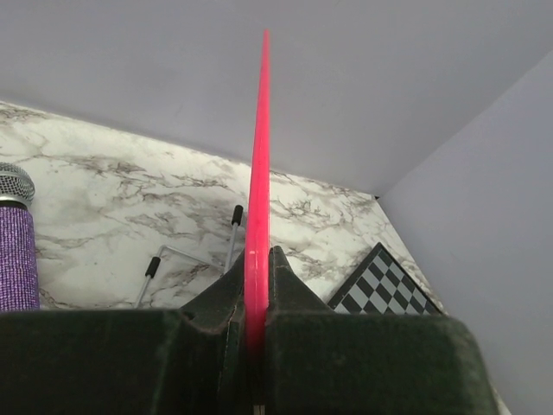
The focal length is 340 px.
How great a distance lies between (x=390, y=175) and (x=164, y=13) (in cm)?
69.9

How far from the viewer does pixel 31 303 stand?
0.902ft

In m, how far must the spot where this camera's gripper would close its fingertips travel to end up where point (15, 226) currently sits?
0.270

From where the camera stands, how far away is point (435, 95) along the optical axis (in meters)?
0.717

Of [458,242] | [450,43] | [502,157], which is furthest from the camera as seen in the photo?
[458,242]

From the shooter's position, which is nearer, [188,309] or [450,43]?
[188,309]

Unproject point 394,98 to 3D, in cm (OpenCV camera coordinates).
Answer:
(23.4, -22.8, 68.3)

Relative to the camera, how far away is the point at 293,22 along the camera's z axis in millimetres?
479

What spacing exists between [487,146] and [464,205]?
15.0 cm

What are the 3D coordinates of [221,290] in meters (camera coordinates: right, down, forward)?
(-0.016, 0.022, 0.093)

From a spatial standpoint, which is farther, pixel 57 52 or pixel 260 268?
pixel 57 52

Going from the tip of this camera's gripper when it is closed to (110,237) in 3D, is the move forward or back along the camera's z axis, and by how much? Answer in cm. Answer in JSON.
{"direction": "forward", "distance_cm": 24.4}

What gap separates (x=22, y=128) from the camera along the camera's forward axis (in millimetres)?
413

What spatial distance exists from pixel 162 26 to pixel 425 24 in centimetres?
42.4

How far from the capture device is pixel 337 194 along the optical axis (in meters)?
0.838

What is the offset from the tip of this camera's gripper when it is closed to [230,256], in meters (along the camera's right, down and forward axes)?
(-0.063, 0.045, 0.333)

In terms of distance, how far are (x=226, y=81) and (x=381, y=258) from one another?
0.465m

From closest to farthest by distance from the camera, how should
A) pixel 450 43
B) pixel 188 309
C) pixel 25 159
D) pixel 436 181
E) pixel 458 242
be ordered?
pixel 188 309, pixel 25 159, pixel 450 43, pixel 458 242, pixel 436 181

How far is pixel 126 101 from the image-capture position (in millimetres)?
489

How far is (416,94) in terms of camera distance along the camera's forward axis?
2.286 feet

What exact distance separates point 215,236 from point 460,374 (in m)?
0.479

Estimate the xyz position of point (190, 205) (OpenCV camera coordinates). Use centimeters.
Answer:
(-13.2, -0.9, 50.6)

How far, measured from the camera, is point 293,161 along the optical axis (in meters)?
0.734

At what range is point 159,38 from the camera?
0.435 m

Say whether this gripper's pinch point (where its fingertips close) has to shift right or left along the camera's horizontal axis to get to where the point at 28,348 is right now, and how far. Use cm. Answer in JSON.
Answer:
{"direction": "left", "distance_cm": 1.8}

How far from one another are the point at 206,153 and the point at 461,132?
2.140 ft

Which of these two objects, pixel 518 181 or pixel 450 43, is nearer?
pixel 450 43
